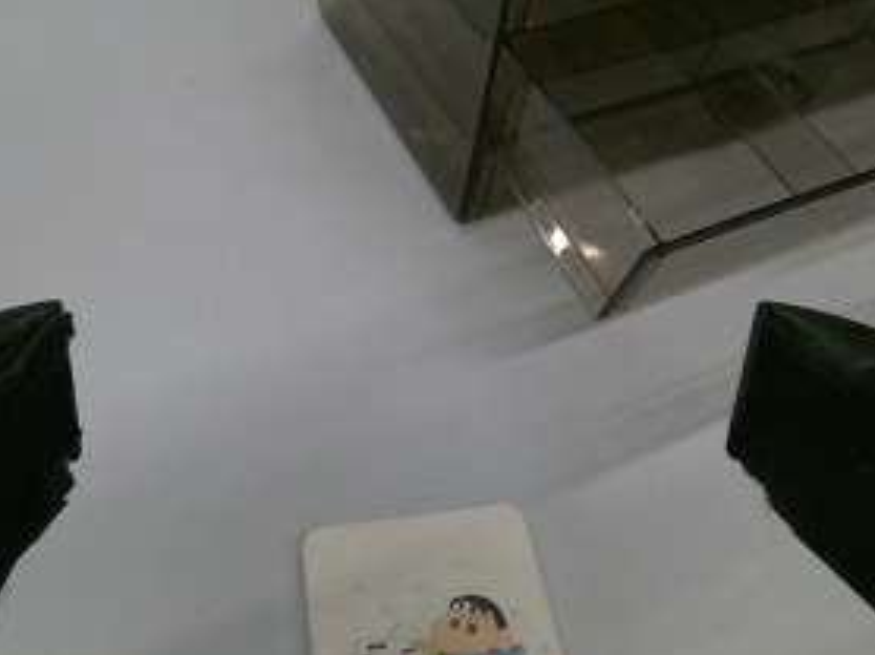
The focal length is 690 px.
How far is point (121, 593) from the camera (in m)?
0.168
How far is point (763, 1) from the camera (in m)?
0.205
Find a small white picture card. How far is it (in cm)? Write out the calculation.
Pixel: (429, 621)
Edge pixels: (309, 624), (547, 600)
Size in the image = sqrt((547 - 309)^2 + (624 - 600)^2) = 239 px
Real size ≈ 5.7 cm
Depth = focal length * real size / size in the image = 690 * 5.7 / 239 = 16.5 cm
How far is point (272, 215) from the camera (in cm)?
23.4
